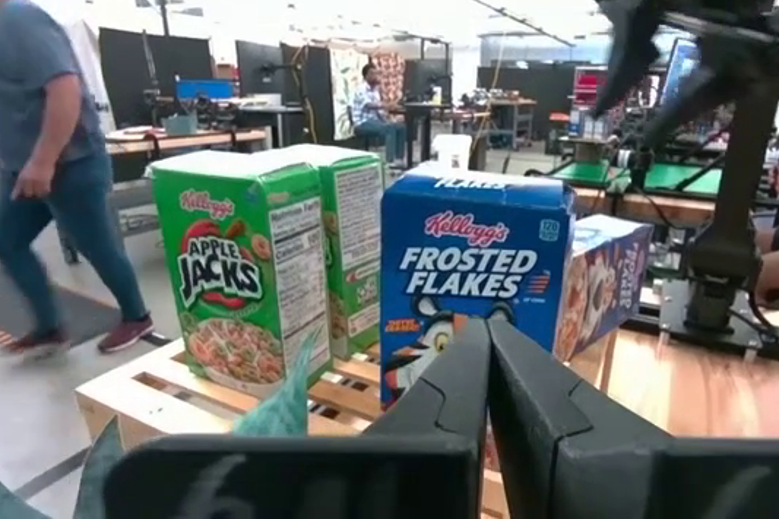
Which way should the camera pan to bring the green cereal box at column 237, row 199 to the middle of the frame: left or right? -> left
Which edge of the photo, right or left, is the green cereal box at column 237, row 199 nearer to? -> left
